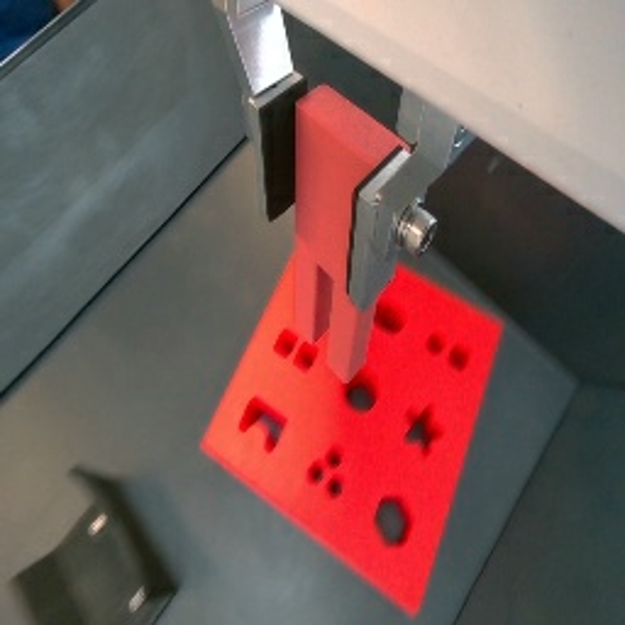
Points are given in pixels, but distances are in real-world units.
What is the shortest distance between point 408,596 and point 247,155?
1.515ft

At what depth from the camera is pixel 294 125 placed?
0.138 metres

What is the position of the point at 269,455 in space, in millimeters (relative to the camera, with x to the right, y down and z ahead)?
(-35, 105, 373)

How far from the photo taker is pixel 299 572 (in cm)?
38.3

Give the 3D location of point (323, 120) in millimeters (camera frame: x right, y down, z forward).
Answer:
(6, -48, 127)

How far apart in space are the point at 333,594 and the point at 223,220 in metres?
0.368

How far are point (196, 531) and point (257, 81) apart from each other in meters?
0.376

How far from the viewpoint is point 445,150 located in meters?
0.096

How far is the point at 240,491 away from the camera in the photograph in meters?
0.413

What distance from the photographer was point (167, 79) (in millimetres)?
512

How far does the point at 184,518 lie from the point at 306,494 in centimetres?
14.6

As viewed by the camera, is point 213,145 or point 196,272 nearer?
point 196,272

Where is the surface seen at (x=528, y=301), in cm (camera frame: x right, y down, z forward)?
(24.5, -0.9, 41.6)

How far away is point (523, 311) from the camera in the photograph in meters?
0.427

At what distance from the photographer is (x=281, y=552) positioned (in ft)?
1.280

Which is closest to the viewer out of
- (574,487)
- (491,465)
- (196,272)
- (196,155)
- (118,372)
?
(574,487)

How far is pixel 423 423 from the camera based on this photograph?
1.277 ft

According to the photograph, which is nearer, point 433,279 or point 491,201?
point 491,201

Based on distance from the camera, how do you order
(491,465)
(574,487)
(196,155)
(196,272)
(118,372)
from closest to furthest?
(574,487)
(491,465)
(118,372)
(196,272)
(196,155)

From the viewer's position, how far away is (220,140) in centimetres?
55.2

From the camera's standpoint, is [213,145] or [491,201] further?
[213,145]

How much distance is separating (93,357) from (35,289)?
0.095 metres

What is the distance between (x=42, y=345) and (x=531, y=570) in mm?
572
